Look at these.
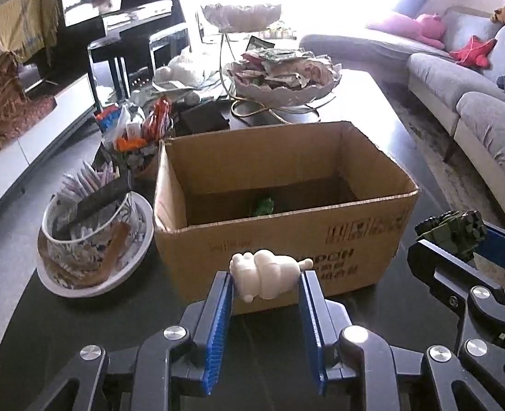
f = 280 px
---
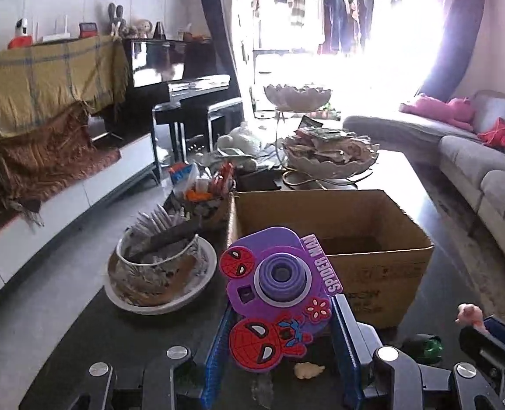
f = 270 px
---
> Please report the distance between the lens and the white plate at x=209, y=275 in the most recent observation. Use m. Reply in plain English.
I'd estimate 0.429 m.
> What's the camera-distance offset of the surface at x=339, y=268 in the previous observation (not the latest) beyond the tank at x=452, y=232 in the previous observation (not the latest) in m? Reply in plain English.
0.160 m, approximately.
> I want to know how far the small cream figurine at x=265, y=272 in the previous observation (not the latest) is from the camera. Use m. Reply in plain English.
About 0.114 m from the camera.
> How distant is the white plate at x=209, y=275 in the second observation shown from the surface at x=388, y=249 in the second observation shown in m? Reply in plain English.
The distance is about 0.285 m.
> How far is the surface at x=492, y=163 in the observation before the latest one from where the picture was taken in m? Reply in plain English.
Close to 0.794 m.
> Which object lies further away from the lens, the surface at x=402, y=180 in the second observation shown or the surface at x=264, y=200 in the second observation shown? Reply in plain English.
The surface at x=402, y=180 in the second observation shown lies farther out.
